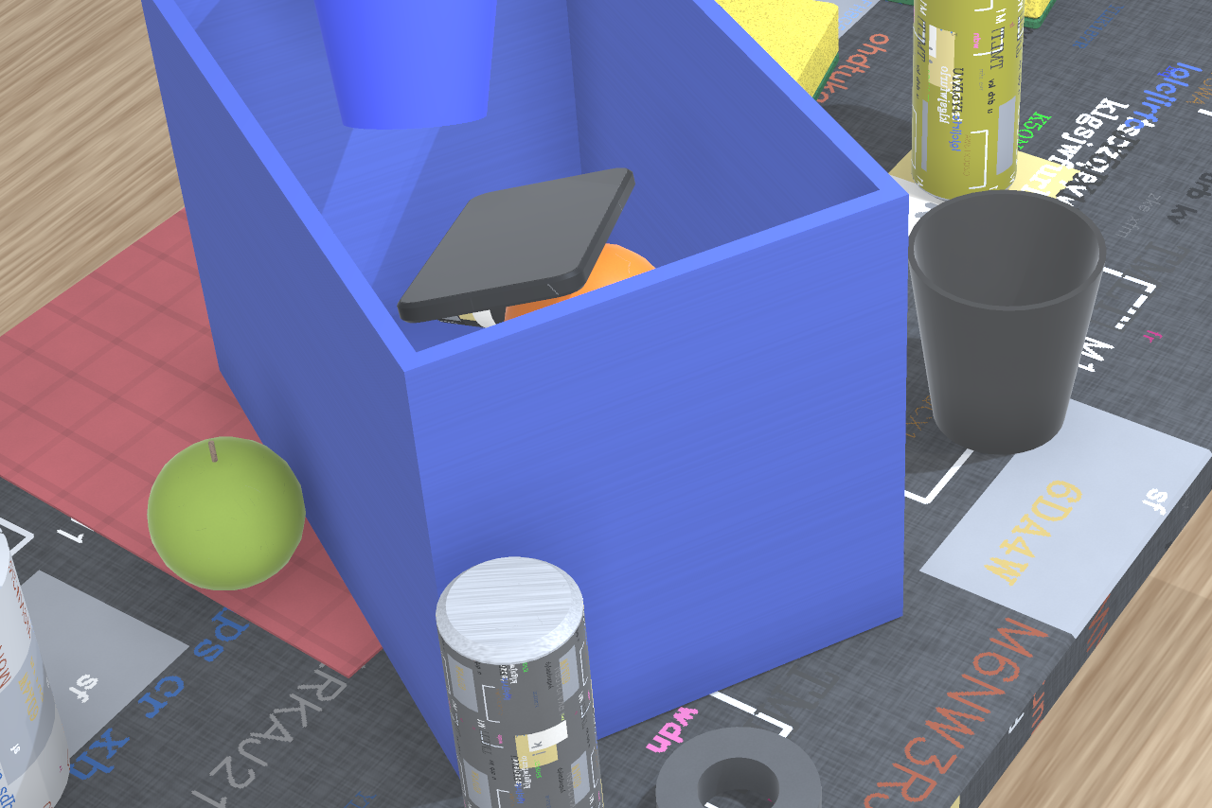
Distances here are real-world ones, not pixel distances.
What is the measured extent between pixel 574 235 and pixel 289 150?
0.673ft

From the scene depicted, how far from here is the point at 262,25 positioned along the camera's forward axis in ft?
3.726

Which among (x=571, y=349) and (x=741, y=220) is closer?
(x=571, y=349)

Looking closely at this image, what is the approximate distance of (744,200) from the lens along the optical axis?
3.544ft

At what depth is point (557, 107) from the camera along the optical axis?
123.4 centimetres

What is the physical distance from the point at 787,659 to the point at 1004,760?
9.7 cm

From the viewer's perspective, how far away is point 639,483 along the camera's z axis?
97.7cm

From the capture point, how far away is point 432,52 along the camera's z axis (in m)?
1.069

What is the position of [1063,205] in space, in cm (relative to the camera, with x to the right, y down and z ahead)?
(20.2, -8.8, 115.0)

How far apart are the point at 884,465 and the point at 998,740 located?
0.394 ft

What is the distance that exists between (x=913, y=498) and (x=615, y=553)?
20.6 cm

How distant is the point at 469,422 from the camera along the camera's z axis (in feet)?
3.019

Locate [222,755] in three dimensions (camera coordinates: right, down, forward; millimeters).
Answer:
(-156, 143, 1062)

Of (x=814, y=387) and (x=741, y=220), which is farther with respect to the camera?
(x=741, y=220)

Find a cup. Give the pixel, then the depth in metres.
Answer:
[1000, 350], 1.117 metres

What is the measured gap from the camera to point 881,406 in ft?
3.319

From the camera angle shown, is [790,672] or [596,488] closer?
[596,488]

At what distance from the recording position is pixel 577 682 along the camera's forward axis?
937 mm
